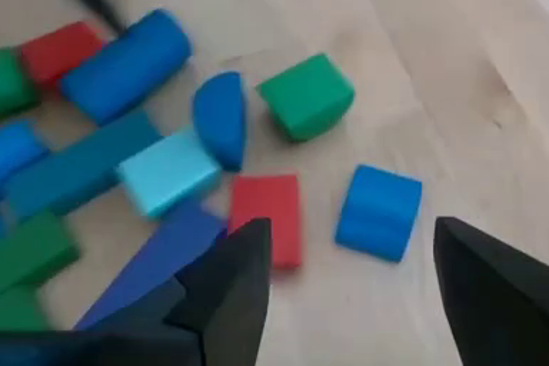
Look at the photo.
> A graduated filter darkens the photo progressively toward its top edge. Which of the red block near x=55, y=53 or the small blue block near x=385, y=193 gets darkened more?
the red block
> Reading the image from right to left, which do you come to first, the red block near x=55, y=53 or the small blue block near x=385, y=193?
the small blue block
> To push the small blue block near x=385, y=193 toward the red block near x=55, y=53, should I put my hand on the left or right side of the small blue block near x=385, y=193, as seen from the camera?
right
> If the photo were read like a map with north at the top, which of the small blue block near x=385, y=193 or the red block near x=55, y=53 would be further south?
the small blue block
